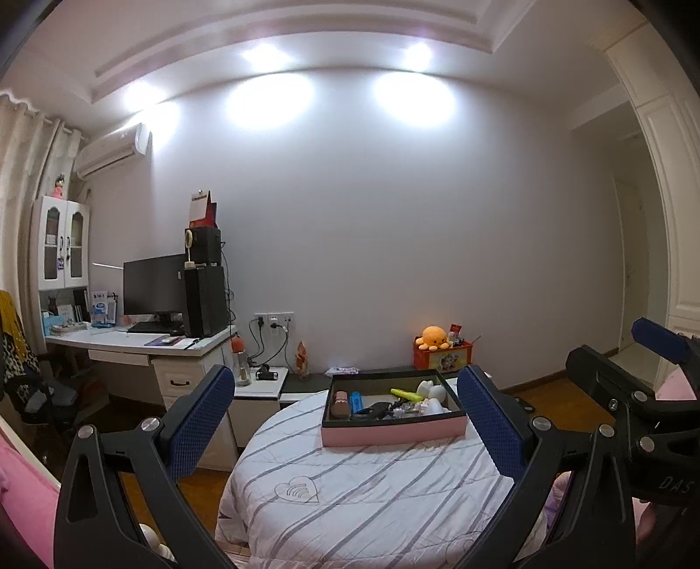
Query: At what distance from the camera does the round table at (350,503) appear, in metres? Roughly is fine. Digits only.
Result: 0.29
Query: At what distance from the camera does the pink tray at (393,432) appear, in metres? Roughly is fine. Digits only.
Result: 0.44
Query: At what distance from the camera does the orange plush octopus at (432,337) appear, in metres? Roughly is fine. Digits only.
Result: 1.44
